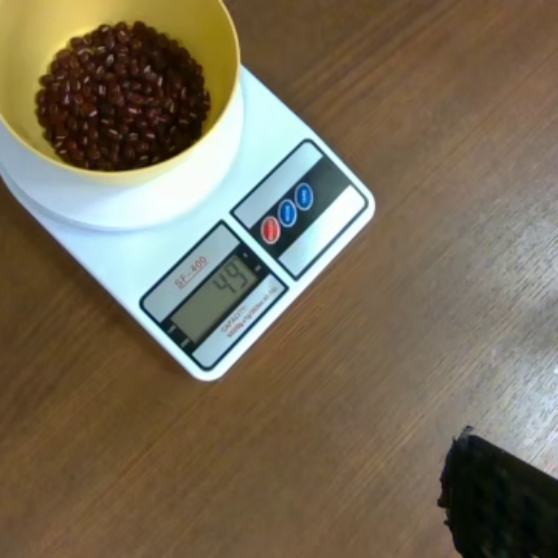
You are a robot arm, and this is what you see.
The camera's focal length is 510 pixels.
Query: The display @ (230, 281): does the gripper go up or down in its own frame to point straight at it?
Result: down
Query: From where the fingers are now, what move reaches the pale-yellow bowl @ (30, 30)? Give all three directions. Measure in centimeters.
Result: 9.5 to the left, 7.5 up and 21.1 forward
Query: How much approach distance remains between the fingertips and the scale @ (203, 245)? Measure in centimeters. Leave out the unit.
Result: 19.5
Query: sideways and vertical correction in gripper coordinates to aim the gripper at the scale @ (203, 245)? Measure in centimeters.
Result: 0.9 to the left and 3.6 down
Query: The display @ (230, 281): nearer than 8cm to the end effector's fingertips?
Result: No.
